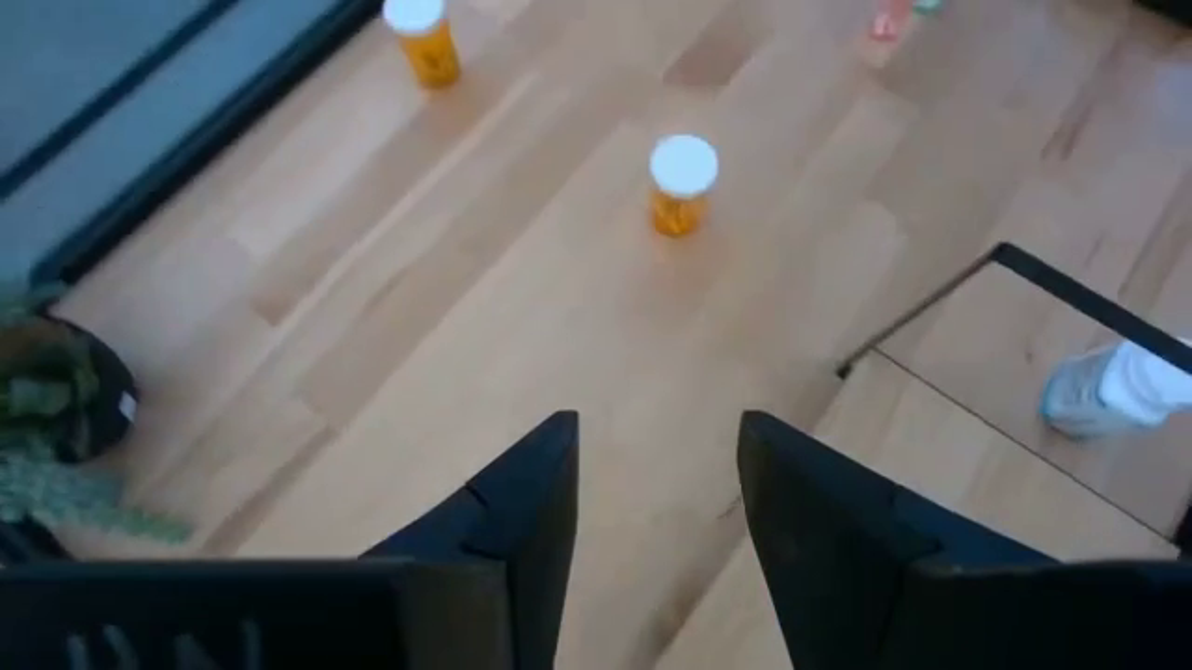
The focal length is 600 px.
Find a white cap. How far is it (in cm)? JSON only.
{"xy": [684, 166], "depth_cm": 39.5}
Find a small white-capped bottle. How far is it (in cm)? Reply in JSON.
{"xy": [1114, 389], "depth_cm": 34.8}
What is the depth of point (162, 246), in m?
0.459
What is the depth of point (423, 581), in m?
0.039
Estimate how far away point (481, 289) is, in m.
0.443
